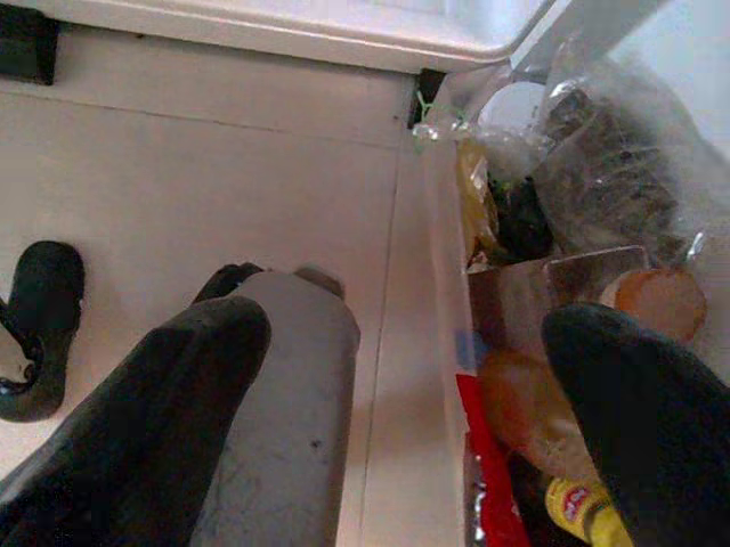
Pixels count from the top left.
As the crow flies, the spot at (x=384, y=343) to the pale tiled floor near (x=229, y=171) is 28 centimetres.
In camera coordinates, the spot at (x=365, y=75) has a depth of 54 centimetres.
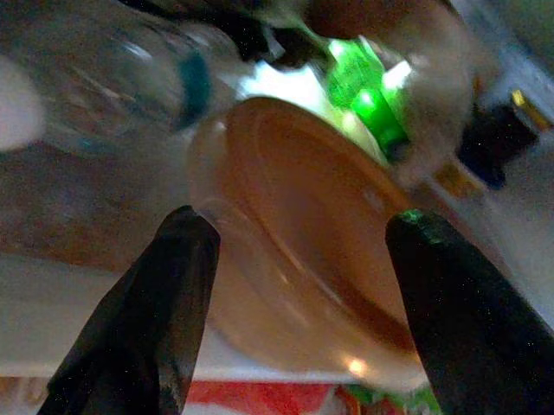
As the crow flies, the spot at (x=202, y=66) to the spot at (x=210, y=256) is 12 centimetres.
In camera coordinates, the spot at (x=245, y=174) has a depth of 10 centimetres.
